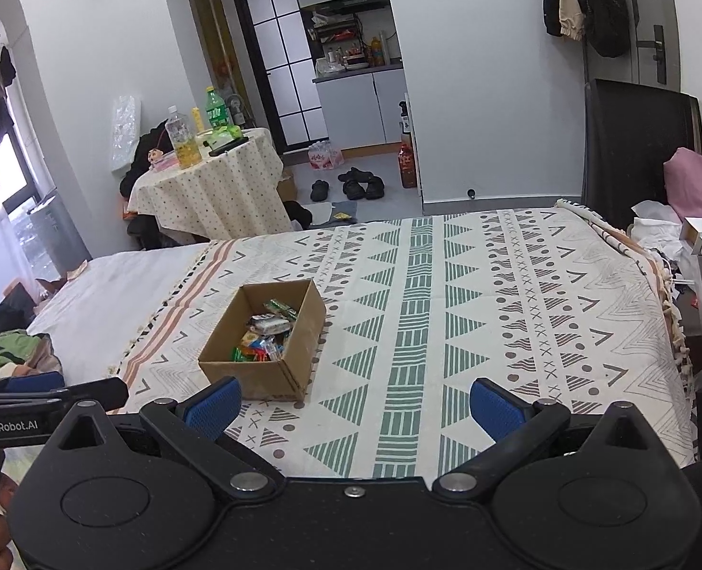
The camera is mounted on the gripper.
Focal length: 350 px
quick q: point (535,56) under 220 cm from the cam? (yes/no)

Yes

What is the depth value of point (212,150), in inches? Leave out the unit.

43.5

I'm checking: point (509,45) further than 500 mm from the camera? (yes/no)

Yes

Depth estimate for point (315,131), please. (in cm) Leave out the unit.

327.8

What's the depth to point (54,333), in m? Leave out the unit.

0.881

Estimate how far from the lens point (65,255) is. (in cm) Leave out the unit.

186.0

